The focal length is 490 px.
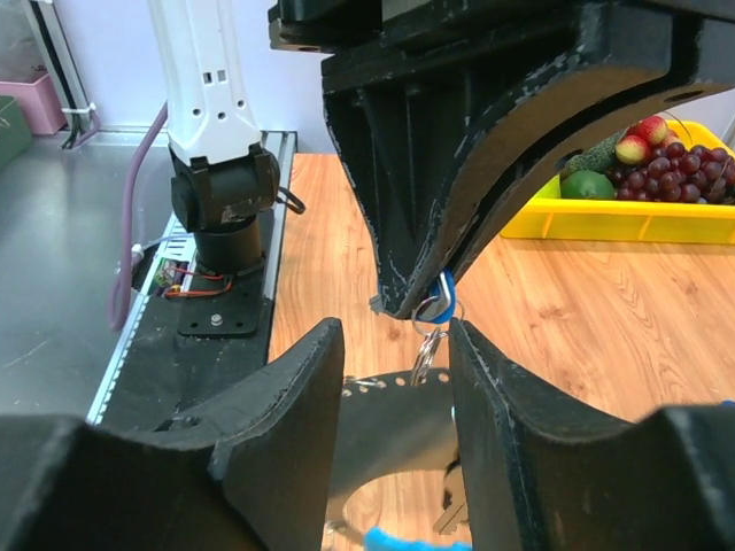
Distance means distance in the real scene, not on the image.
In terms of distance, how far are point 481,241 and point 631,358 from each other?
39.3cm

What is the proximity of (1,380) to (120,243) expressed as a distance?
0.595 ft

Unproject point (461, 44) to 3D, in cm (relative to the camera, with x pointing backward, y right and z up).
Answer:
(-9.8, 1.9, 4.7)

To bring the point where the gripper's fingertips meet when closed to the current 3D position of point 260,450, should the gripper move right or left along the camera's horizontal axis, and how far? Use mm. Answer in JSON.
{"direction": "left", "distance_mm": 19}

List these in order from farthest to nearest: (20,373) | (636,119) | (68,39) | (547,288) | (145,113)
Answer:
(145,113), (68,39), (547,288), (20,373), (636,119)

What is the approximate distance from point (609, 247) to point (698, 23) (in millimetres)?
555

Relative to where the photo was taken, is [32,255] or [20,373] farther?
[32,255]

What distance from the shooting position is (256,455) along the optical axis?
0.07m

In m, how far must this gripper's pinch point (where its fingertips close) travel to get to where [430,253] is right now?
0.03

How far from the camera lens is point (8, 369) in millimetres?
429

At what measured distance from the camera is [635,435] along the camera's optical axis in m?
0.04

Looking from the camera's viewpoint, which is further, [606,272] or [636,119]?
[606,272]

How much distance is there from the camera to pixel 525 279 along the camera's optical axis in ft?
1.77

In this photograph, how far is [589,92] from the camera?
0.286 feet

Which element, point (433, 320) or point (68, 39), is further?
point (68, 39)

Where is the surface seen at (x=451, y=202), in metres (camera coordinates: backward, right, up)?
(-0.124, 0.022, 0.018)

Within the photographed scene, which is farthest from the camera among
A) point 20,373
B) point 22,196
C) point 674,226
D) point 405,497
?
point 22,196

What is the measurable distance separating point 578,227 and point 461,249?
483 millimetres

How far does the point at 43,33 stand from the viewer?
0.64 metres

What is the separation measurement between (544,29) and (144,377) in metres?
0.42

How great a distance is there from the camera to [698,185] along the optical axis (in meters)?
0.56

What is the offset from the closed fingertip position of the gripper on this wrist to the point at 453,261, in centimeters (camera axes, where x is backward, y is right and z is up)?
(-0.2, 2.2, 2.2)

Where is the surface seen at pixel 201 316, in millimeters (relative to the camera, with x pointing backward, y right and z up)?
(-474, -155, -38)

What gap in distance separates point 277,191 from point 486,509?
1.279 feet

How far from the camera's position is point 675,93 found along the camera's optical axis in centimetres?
9.3

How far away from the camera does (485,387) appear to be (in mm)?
96

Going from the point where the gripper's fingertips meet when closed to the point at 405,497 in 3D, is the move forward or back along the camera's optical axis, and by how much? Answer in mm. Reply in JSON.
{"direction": "forward", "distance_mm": 209}
